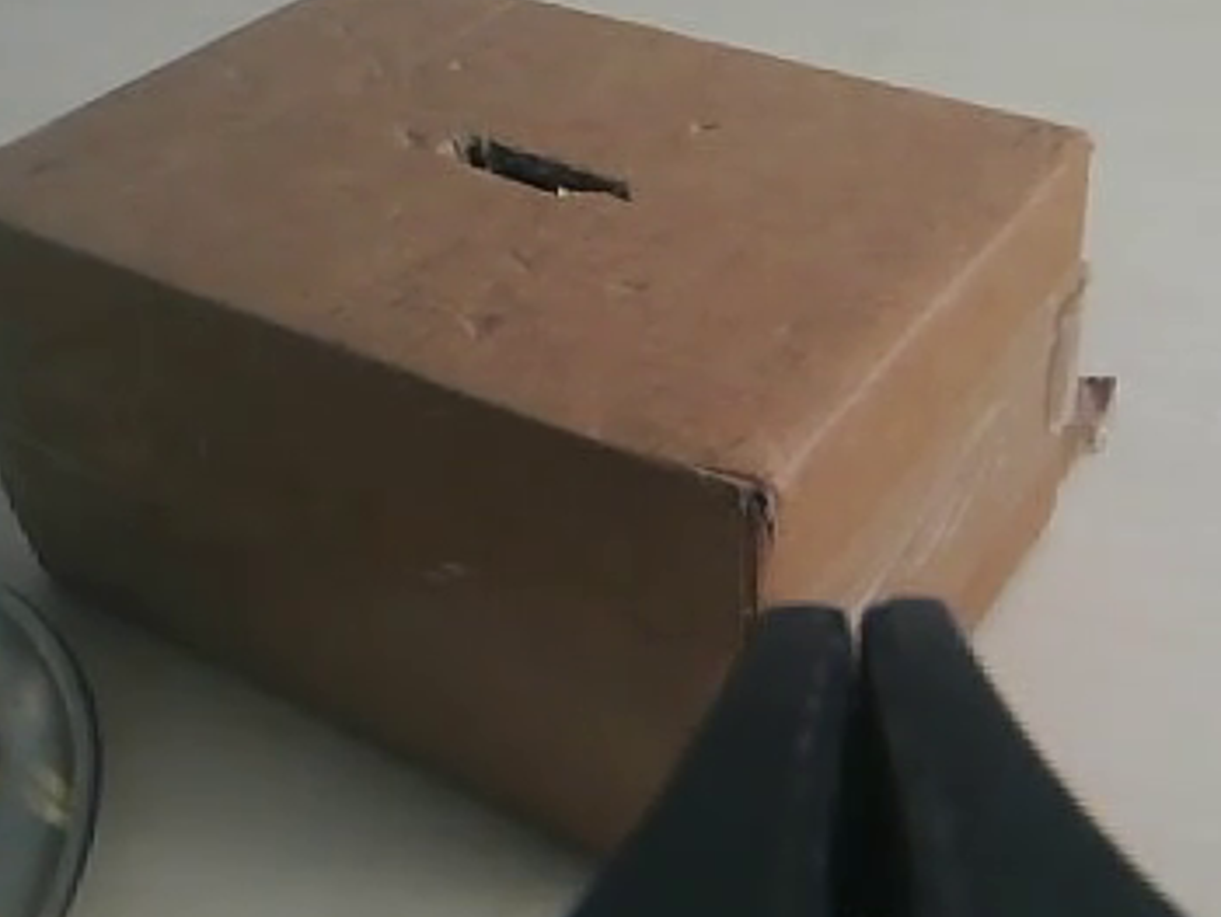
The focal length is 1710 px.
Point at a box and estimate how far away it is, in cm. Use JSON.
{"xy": [451, 346], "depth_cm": 28.8}
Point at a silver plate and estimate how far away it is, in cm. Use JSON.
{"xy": [33, 800], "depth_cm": 33.4}
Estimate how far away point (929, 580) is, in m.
0.334
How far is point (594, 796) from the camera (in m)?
0.312
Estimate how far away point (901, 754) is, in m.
0.094
